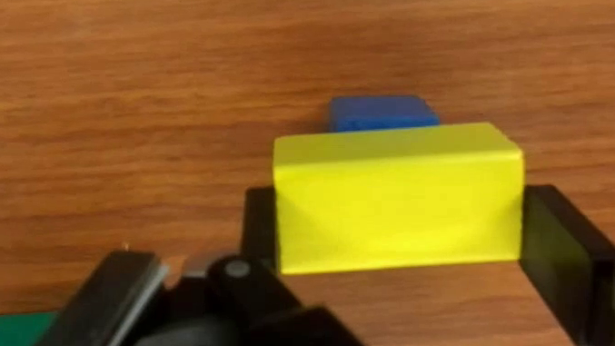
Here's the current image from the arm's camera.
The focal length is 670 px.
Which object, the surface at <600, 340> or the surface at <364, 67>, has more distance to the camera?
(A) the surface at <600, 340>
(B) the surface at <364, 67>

B

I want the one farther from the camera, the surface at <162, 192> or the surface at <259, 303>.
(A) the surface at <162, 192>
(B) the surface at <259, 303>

A

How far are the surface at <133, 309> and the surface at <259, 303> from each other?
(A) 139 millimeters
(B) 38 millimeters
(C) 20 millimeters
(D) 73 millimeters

C

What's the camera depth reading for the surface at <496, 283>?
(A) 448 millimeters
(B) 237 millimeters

B

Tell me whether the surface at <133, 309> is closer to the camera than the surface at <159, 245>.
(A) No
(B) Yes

B

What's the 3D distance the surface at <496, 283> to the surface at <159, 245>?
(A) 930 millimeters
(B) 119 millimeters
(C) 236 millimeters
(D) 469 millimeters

B

